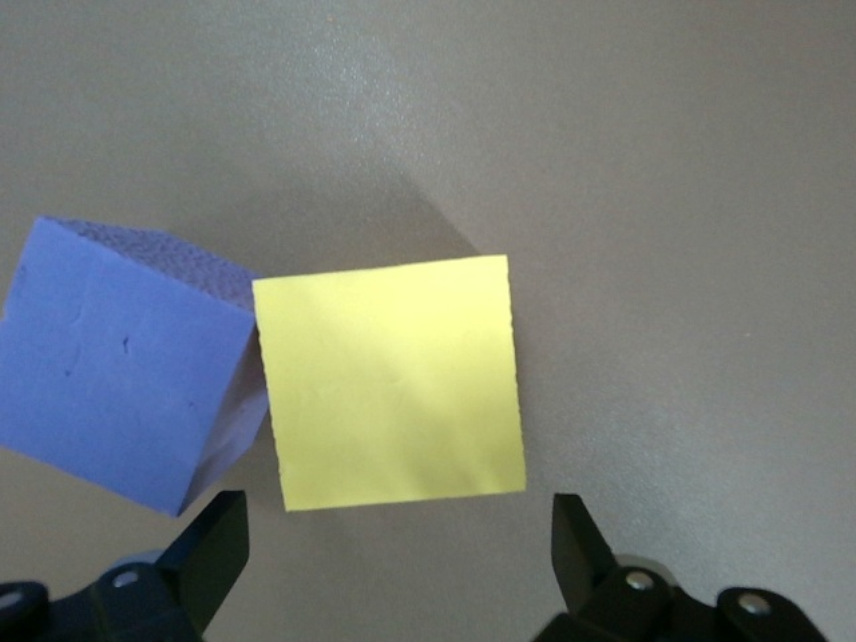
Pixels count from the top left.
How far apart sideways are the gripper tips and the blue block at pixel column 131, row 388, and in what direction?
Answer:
left 0.066 m
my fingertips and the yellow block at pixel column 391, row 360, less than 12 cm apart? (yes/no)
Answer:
yes
